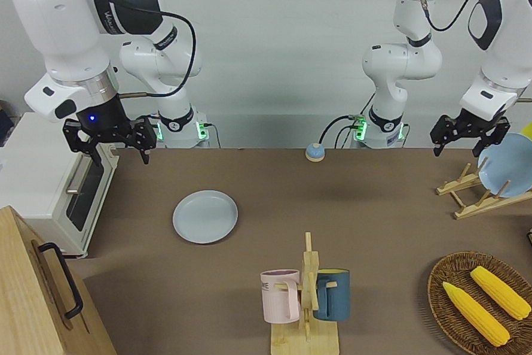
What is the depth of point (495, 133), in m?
0.806
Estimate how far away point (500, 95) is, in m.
0.648
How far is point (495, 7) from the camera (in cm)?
61.9
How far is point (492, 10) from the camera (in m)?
0.621
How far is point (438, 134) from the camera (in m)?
0.775
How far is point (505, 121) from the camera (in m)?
0.761
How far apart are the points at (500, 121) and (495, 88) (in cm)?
13.7
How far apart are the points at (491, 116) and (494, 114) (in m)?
0.006
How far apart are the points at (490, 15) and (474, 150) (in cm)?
30.3
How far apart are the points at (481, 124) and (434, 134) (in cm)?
9.8
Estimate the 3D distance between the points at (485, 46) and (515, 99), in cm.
10.9
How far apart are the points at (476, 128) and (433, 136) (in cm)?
8.3
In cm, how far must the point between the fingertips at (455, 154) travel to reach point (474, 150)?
4.4
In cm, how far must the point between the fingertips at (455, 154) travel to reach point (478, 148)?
4.9
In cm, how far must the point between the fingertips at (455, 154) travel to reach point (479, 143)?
5.4
